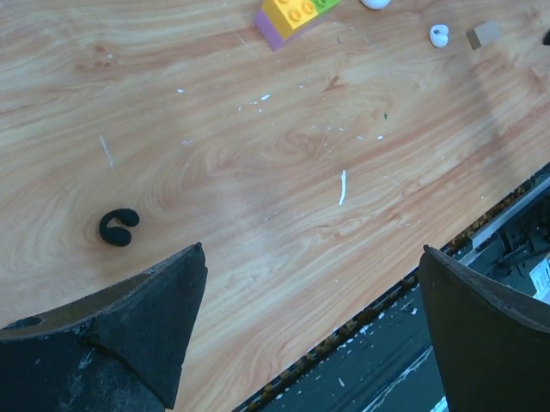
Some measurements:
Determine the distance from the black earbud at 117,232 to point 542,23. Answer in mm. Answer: 642 millimeters
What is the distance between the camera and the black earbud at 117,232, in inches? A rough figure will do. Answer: 10 inches
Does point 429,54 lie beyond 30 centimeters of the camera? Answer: yes
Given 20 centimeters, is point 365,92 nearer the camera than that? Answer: no
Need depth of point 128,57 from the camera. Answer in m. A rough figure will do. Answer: 0.28 meters
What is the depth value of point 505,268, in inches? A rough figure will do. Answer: 17 inches
